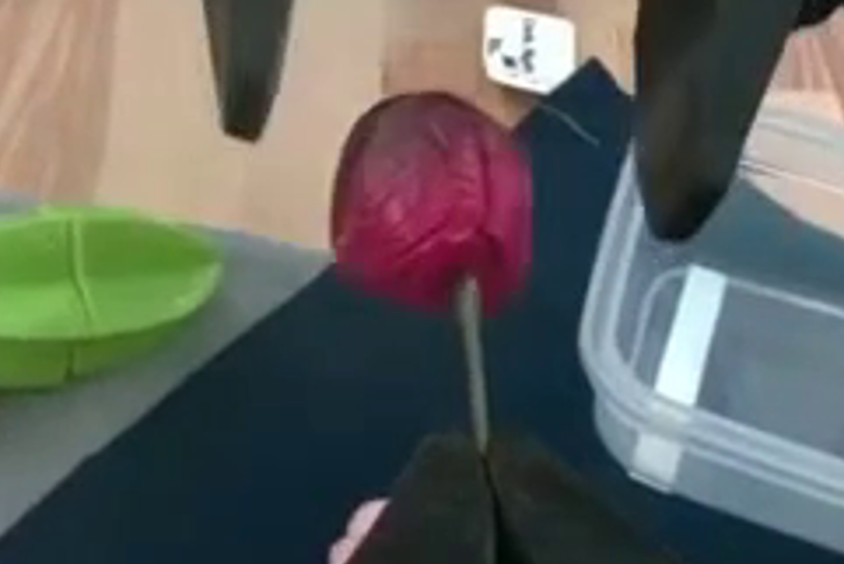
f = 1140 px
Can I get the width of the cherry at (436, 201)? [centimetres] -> Close to 2.0 cm.
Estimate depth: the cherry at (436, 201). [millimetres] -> Maybe 110 mm.
